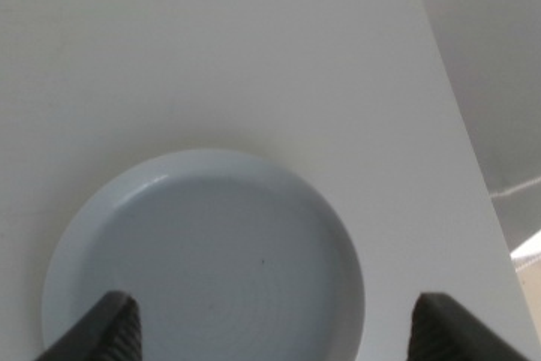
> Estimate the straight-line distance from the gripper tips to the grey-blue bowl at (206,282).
~30.1 cm
